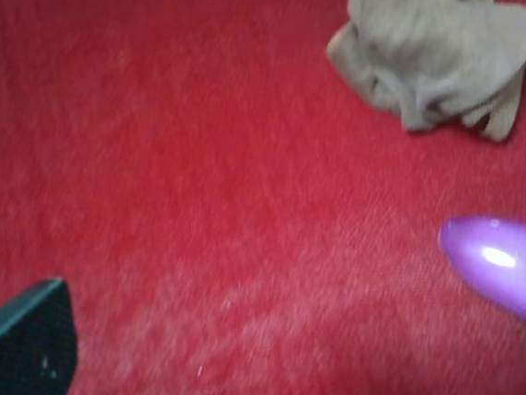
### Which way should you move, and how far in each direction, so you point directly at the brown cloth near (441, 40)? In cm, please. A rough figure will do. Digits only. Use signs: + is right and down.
(8, -2)

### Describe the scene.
A soft red surface, like a carpet or blanket, fills most of the view. A crumpled beige-grey cloth lies at the top right, and a shiny purple rounded object pokes in from the right edge. A dark object, probably part of the gripper, is visible at the lower left.

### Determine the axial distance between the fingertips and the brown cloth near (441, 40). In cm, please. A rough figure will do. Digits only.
20

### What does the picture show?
It shows a crumpled beige-grey cloth and a glossy purple object on a fuzzy red surface, with a dark object at the lower left edge.

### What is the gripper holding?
It doesn't appear to be holding anything.

